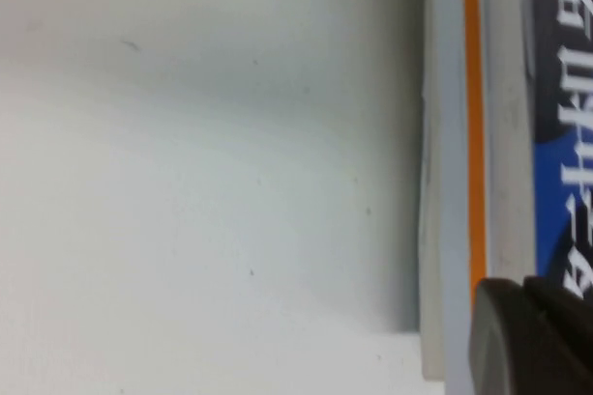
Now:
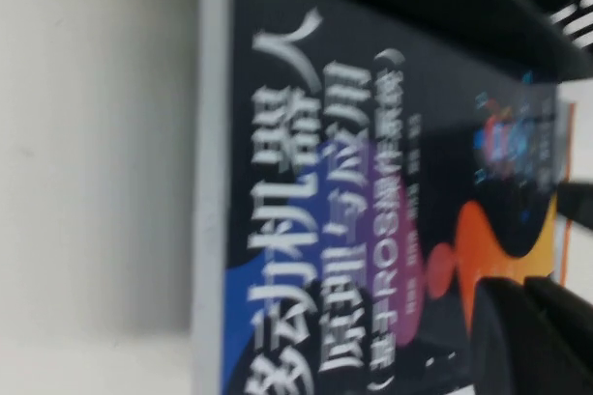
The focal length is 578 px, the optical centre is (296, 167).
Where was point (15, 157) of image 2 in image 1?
[126, 51]
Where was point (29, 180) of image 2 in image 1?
[143, 76]
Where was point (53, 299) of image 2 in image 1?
[179, 211]
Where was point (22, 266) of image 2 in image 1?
[142, 171]
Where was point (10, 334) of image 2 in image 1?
[133, 247]
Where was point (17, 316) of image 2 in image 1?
[140, 227]
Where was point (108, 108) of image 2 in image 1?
out of view
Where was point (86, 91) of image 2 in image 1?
out of view
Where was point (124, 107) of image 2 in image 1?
out of view
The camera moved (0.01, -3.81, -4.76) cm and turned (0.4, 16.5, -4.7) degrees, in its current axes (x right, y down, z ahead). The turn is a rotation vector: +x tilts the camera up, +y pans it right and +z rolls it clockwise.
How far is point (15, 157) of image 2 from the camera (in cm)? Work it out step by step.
In image 1: (126, 51)
Lens distortion: small
Without the rotation = (126, 51) rotated by (-0.4, -16.5, 4.7) degrees = (-65, 17)
Shift in y = 17 - 157 = -140 px
Pixels from centre = 17 - 167 = -150 px
Depth = (focal length × move down - pixels from centre × move ahead) / shift = (578 × (-3.81) - (-150) × (-4.76)) / (-140) = (-2202.18 - 714) / (-140) = -2916.18 / (-140) = 20.8 cm
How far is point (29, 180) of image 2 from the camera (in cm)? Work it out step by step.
In image 1: (143, 76)
Lens distortion: small
Without the rotation = (143, 76) rotated by (-0.4, -16.5, 4.7) degrees = (-46, 47)
Shift in y = 47 - 180 = -133 px
Pixels from centre = 47 - 167 = -120 px
Depth = (focal length × move down - pixels from centre × move ahead) / shift = (578 × (-3.81) - (-120) × (-4.76)) / (-133) = (-2202.18 - 571.2) / (-133) = -2773.38 / (-133) = 20.9 cm
